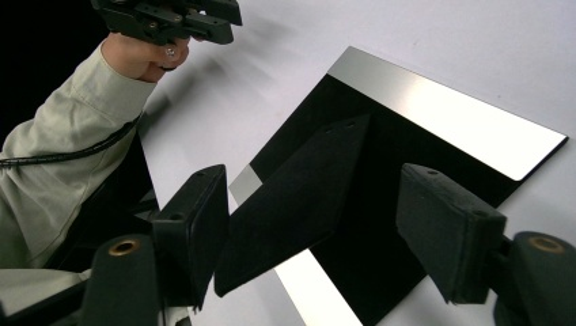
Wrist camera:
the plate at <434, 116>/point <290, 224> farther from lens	plate at <434, 116>
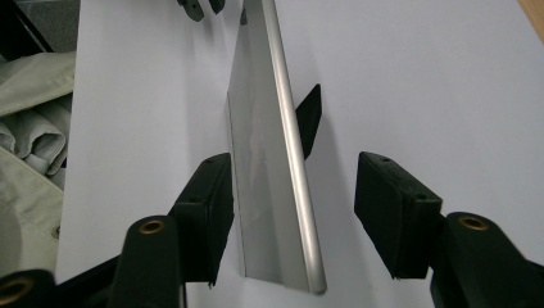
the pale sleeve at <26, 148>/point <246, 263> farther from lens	pale sleeve at <26, 148>
